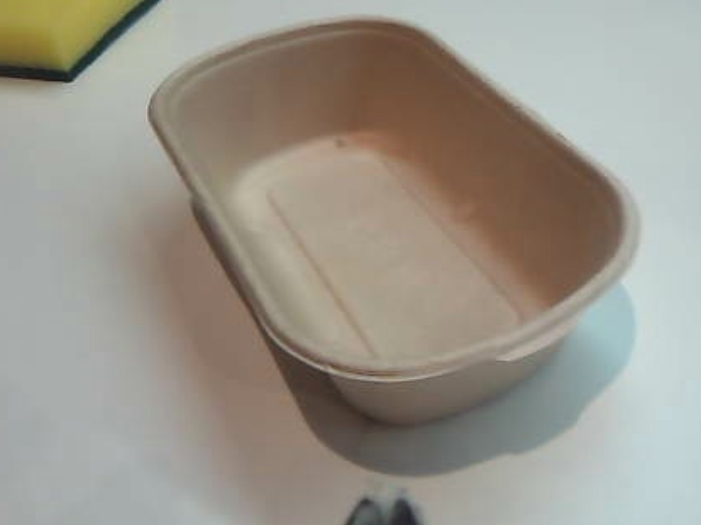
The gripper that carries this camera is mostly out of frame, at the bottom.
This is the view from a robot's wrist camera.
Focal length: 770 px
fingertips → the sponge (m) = 0.37
